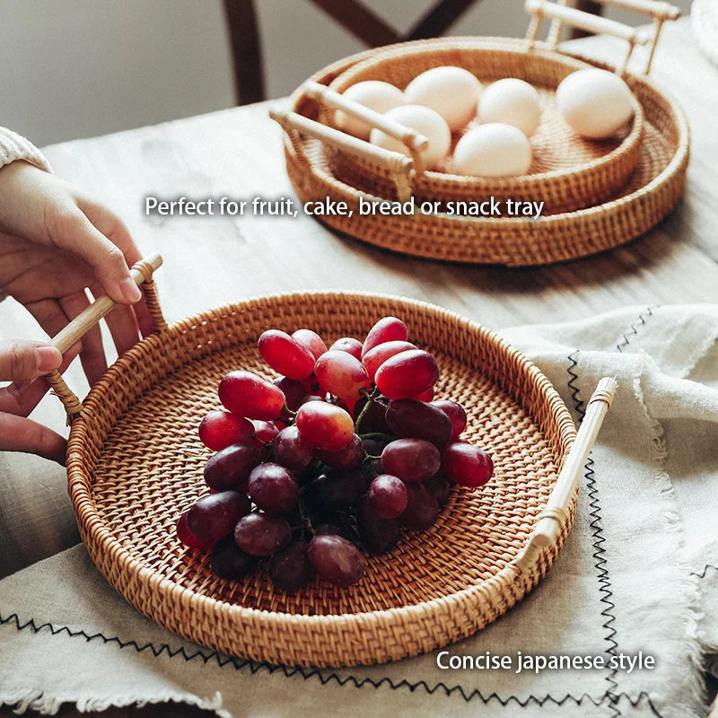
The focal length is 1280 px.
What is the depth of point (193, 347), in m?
0.78
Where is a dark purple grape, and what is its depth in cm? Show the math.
Location: (419, 421)
Edge pixels: (387, 409), (450, 433)
Apparent size = sqrt((450 - 387)^2 + (433 - 409)^2) = 67 px
Physical size: about 3.4 cm
Distance = focal length * physical size / apparent size = 1280 * 3.4 / 67 = 65.0 cm
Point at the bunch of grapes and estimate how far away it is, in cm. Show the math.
Location: (328, 457)
Edge pixels: (188, 546), (438, 376)
Apparent size = sqrt((438 - 188)^2 + (546 - 376)^2) = 302 px
Physical size: about 15.1 cm
Distance = focal length * physical size / apparent size = 1280 * 15.1 / 302 = 64.0 cm
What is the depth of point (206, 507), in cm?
61.9
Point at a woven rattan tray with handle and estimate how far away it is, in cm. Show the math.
Location: (397, 585)
Edge pixels: (69, 464), (572, 509)
Apparent size = sqrt((572 - 69)^2 + (509 - 464)^2) = 505 px
Physical size: about 26.5 cm
Distance = focal length * physical size / apparent size = 1280 * 26.5 / 505 = 67.2 cm
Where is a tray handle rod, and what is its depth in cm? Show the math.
Location: (567, 477)
Edge pixels: (526, 569), (612, 377)
Apparent size = sqrt((612 - 526)^2 + (569 - 377)^2) = 210 px
Physical size: about 10.1 cm
Distance = focal length * physical size / apparent size = 1280 * 10.1 / 210 = 61.6 cm
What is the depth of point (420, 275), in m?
0.88
